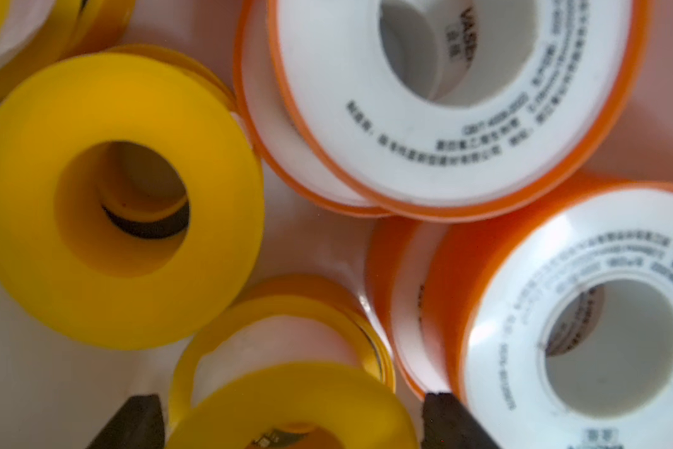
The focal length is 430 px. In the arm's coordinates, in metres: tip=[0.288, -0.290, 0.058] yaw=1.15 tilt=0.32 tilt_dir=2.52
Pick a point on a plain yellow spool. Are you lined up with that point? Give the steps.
Plain yellow spool: pixel (363, 446)
Where the gripper would land: (289, 413)
Error right in the image ≈ 0.015 m
Error up in the image ≈ -0.001 m
Image right, in the arm's axes = (cos(yaw), sin(yaw)) = (cos(1.15), sin(1.15)) = (0.408, 0.913)
Image up, in the arm's axes = (-sin(yaw), cos(yaw)) = (-0.913, 0.408)
Move = error right × image right + error up × image up = 0.015 × (0.408, 0.913) + (-0.001) × (-0.913, 0.408) = (0.007, 0.013) m
Target = tip + move = (0.288, -0.290) + (0.007, 0.013) = (0.295, -0.277) m
Length of the move = √(0.007² + 0.013²) = 0.015 m
Lined up (within 0.02 m)? 0.015 < 0.02, so yes
